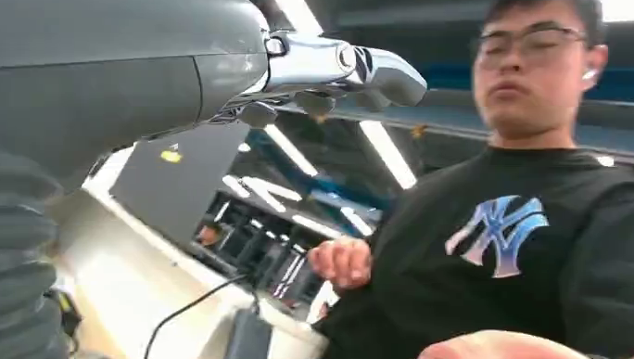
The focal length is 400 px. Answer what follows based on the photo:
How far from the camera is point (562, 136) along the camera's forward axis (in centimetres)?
56.8

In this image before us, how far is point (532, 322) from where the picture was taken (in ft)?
1.471

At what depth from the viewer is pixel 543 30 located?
1.724ft

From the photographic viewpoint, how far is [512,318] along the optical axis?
1.505ft

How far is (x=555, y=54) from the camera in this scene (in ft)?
1.728

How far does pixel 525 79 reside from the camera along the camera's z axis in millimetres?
542
